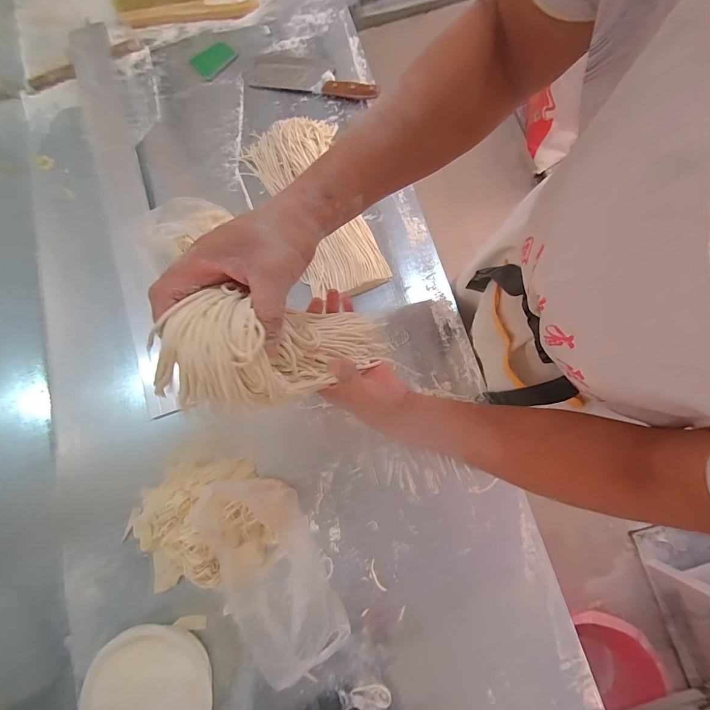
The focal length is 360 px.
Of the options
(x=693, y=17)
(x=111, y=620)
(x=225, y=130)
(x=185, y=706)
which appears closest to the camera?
(x=693, y=17)

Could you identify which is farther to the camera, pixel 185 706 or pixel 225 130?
pixel 225 130

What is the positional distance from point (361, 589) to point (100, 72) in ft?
4.13

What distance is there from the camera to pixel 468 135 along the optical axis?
13.84 inches

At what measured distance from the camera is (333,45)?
0.88 m

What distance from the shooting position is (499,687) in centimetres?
53.4

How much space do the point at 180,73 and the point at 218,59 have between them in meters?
0.10

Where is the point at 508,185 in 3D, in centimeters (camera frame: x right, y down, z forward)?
(69.6, -75.9, 162.4)

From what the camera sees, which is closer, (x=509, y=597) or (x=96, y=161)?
(x=509, y=597)

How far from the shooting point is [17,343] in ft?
2.32

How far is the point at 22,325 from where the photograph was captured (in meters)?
0.72

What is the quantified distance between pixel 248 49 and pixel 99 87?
0.36m

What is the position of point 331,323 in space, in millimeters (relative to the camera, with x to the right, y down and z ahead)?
(-27, -35, 415)

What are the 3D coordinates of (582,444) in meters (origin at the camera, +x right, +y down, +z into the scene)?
(0.212, 0.084, 0.331)

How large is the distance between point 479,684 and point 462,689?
1.06 inches

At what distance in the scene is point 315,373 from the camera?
0.38 meters

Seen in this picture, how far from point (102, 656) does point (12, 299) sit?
2.132 feet

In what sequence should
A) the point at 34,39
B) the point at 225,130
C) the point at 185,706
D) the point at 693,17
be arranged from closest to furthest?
the point at 693,17 < the point at 185,706 < the point at 225,130 < the point at 34,39

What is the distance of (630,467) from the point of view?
0.988ft

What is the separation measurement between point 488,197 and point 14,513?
1.87 m

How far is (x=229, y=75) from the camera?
2.851ft

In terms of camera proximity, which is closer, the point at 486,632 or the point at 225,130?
the point at 486,632

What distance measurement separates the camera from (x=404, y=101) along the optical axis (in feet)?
1.03
